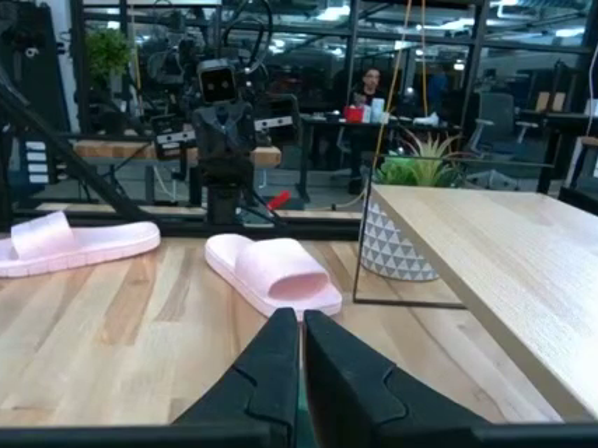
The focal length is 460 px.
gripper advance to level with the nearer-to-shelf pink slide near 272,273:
37.4 centimetres.
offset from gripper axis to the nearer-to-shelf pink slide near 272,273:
Left 0.5 centimetres and down 14.9 centimetres.
